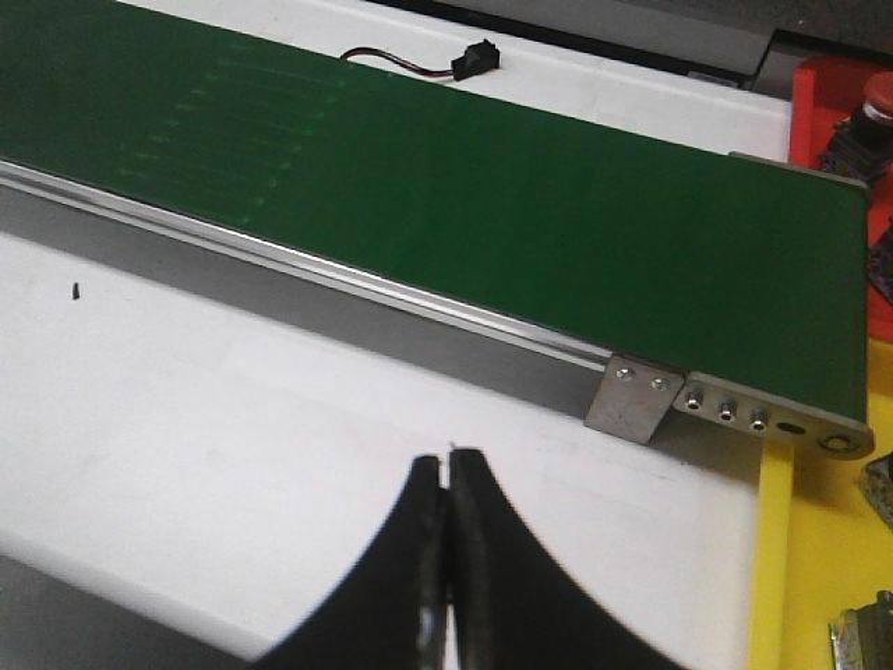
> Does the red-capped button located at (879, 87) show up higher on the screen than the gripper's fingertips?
Yes.
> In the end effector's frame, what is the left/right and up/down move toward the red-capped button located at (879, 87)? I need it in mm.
Aligning the claw with the red-capped button located at (879, 87) in the gripper's frame takes 257 millimeters to the right and 55 millimeters up.
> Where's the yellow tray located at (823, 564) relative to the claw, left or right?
My answer: right.
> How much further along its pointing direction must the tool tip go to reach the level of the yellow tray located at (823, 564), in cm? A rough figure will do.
17 centimeters along the approach axis.
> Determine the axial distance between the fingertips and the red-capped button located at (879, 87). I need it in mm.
The red-capped button located at (879, 87) is 342 millimeters ahead.
